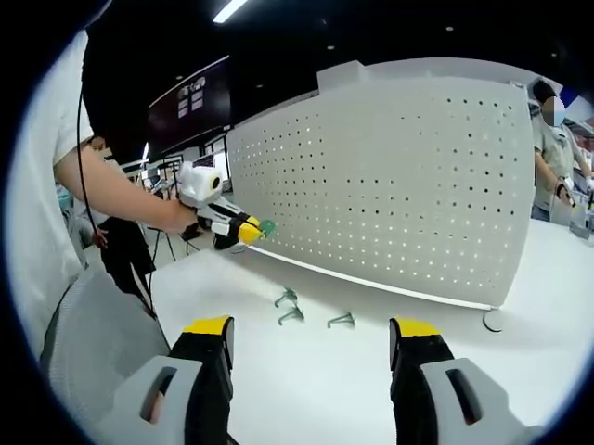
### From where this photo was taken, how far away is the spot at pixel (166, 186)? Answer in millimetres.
Depth: 3810 mm.

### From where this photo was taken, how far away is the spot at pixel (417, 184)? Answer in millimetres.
Depth: 260 mm.

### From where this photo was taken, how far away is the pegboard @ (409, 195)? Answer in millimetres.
Depth: 273 mm.

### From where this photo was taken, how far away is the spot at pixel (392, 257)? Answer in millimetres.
Depth: 324 mm.

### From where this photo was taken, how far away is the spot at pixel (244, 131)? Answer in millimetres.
Depth: 461 mm.

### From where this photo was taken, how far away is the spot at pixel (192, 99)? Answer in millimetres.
Depth: 603 mm.

